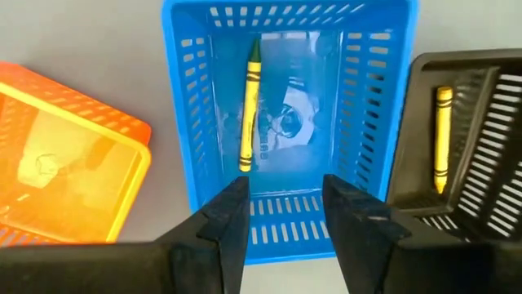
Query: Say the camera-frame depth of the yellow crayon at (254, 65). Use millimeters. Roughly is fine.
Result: About 167mm from the camera.
